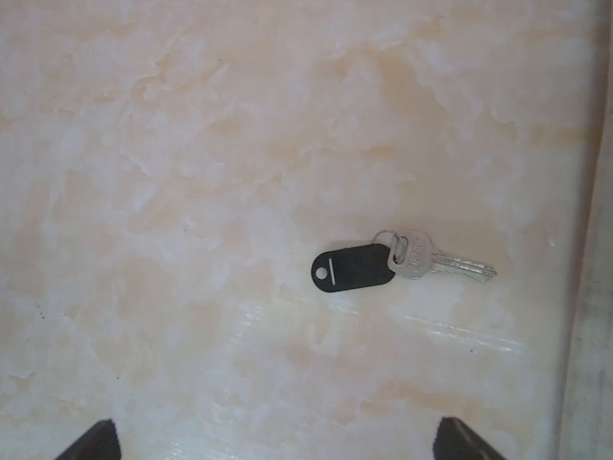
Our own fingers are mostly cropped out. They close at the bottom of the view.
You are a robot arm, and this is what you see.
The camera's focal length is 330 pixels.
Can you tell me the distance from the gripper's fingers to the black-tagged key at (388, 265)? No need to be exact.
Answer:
12 cm
